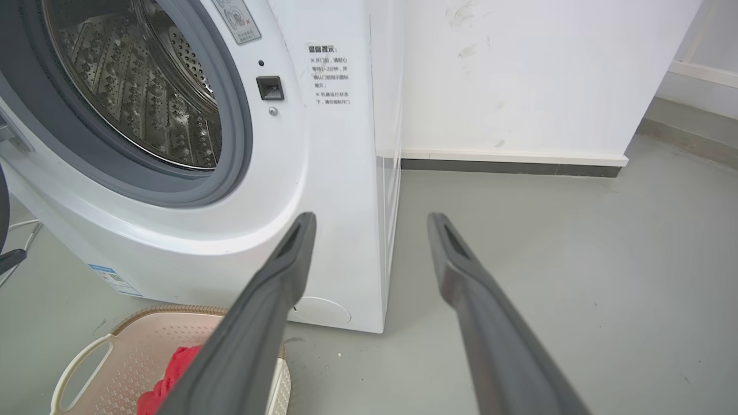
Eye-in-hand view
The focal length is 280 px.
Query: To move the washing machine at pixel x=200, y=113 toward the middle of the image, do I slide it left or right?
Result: right
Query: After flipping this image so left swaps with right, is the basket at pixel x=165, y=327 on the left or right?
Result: right
